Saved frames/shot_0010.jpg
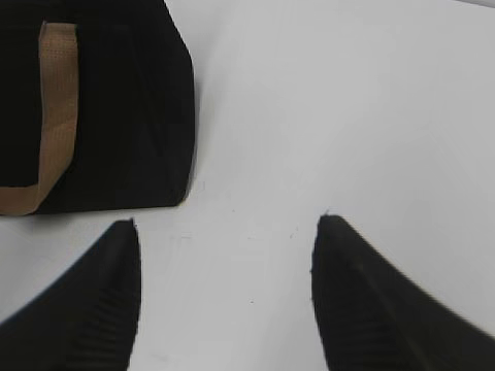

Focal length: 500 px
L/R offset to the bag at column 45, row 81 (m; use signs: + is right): -0.124
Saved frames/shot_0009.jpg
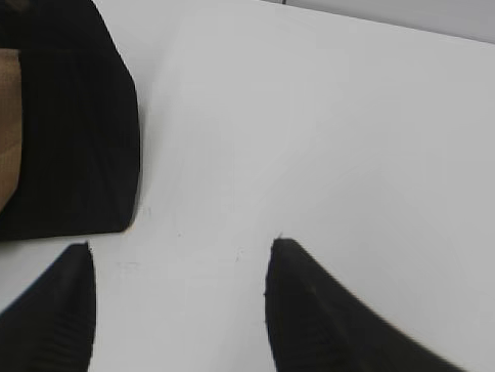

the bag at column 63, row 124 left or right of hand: left
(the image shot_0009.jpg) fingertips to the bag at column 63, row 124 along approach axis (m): 0.260
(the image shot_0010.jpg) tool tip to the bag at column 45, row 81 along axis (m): 0.252
